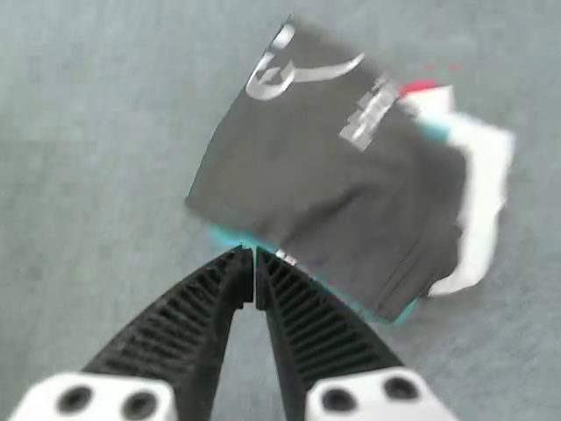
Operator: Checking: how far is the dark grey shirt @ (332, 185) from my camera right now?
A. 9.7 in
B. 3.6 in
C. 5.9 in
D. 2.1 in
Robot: A
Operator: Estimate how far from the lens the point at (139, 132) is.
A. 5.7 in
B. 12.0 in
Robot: B
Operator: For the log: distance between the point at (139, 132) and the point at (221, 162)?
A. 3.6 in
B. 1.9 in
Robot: A
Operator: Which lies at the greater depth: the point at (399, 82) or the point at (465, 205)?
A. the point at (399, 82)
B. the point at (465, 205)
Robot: A
